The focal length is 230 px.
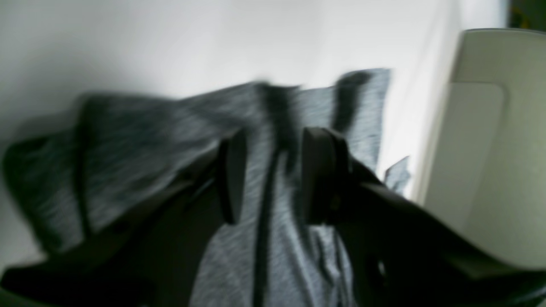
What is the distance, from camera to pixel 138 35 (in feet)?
0.41

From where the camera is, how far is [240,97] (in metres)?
0.17

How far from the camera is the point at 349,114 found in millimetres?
267

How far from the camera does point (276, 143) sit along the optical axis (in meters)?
0.21

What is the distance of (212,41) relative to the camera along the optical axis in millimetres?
152

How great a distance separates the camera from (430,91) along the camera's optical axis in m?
0.46

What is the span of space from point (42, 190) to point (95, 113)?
4.5 centimetres

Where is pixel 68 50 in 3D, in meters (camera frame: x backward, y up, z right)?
(-0.108, 0.050, -0.099)

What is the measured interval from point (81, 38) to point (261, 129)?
0.399 ft

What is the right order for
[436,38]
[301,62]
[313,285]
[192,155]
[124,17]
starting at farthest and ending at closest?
[436,38]
[313,285]
[301,62]
[192,155]
[124,17]

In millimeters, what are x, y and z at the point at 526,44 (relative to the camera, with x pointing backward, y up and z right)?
(-406, 202, 447)

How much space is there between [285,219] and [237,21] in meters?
0.18

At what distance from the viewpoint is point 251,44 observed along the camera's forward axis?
0.563 ft

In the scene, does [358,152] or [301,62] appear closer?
[301,62]

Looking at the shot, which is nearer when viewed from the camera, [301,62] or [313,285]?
[301,62]

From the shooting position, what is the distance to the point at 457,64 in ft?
1.58

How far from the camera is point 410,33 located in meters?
0.34

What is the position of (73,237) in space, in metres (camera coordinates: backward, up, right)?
(-0.122, -0.043, -0.109)

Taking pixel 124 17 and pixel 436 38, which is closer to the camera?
pixel 124 17

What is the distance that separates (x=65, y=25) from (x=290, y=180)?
0.19 metres

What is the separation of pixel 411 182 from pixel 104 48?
21.09 inches

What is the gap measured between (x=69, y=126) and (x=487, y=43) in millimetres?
642

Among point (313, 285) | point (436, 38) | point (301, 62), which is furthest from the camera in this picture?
point (436, 38)
